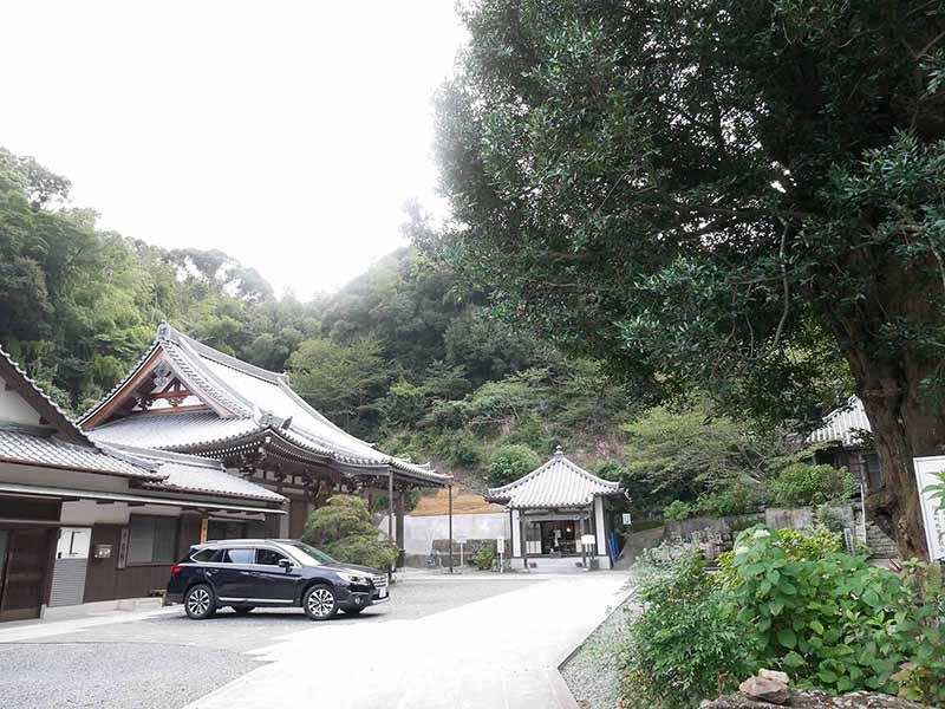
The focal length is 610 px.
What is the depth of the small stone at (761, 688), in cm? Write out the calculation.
Edges: (739, 685), (789, 696)
True size ≈ 26.3 cm
Apparent size = √((789 − 739)² + (696 − 685)²) = 51 px
Distance from the camera = focal length × true size / apparent size = 610 × 26.3 / 51 = 314.6 cm
